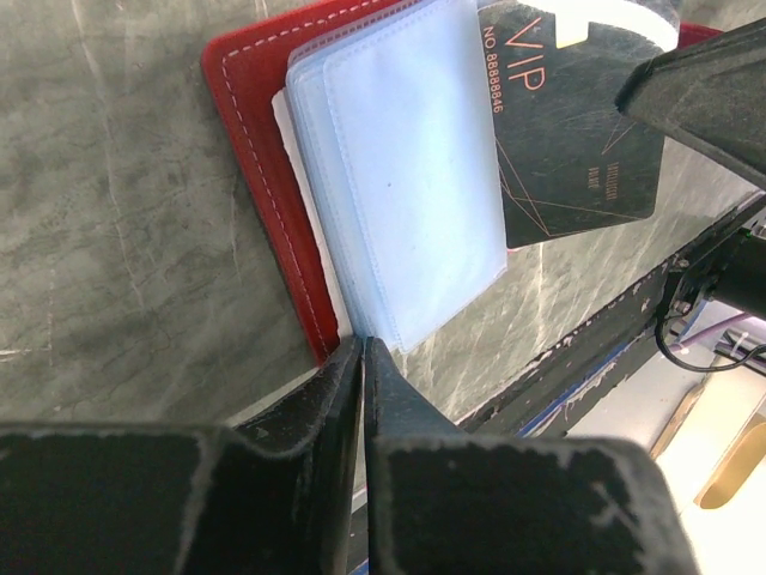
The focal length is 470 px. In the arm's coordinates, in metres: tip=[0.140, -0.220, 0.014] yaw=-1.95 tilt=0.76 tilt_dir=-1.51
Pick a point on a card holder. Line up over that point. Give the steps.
Card holder: at (389, 101)
Spot straight below the gripper: (364, 333)
Error right in the image ≈ 0.000 m
Error up in the image ≈ 0.074 m
Image right, in the arm's axes = (cos(yaw), sin(yaw)) = (cos(-1.95), sin(-1.95)) = (-0.370, -0.929)
Image up, in the arm's axes = (-sin(yaw), cos(yaw)) = (0.929, -0.370)
Move = error right · image right + error up · image up = 0.000 · (-0.370, -0.929) + 0.074 · (0.929, -0.370) = (0.069, -0.027) m
Goal = tip + move = (0.140, -0.220) + (0.069, -0.027) = (0.209, -0.247) m
Length of the move = √(0.069² + (-0.027)²) = 0.074 m
Already lined up (within 0.02 m)? 0.074 ≥ 0.02, so no
